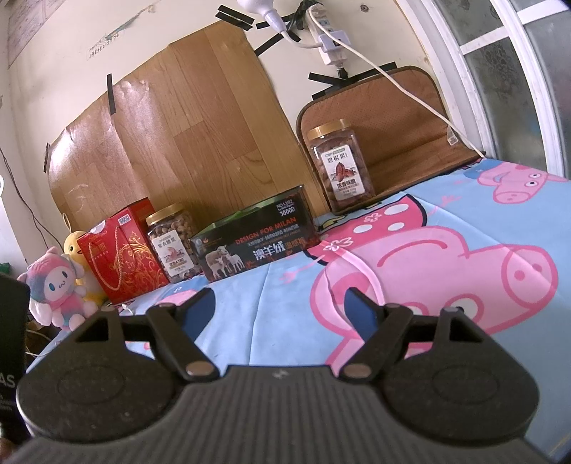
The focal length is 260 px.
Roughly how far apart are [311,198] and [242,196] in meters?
0.158

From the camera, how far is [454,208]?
0.283m

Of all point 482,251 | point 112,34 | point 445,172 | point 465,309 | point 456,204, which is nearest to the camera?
point 465,309

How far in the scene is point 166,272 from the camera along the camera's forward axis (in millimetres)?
520

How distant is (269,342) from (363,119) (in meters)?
0.494

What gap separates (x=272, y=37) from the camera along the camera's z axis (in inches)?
19.68

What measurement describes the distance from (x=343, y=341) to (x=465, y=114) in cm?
61.3

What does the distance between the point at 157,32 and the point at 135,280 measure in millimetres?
629

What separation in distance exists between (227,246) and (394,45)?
0.595m

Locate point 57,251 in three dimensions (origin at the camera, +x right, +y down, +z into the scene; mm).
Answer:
(-546, 55, 488)

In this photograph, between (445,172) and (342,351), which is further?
(445,172)

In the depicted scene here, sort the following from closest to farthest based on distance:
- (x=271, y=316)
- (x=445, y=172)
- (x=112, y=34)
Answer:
1. (x=271, y=316)
2. (x=445, y=172)
3. (x=112, y=34)

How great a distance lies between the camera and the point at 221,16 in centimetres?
48.2

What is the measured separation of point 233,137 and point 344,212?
0.984 ft

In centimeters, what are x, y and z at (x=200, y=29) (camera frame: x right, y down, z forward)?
(-19.2, -49.1, 49.4)

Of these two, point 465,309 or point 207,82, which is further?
point 207,82

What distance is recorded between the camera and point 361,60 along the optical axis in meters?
0.500

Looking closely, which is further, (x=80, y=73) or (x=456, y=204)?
(x=80, y=73)

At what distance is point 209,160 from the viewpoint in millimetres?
589

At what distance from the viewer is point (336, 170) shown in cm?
47.3

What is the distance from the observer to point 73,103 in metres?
0.553

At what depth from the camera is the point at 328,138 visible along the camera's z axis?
46.5 centimetres

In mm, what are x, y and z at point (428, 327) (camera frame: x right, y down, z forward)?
(55, 36, 82)
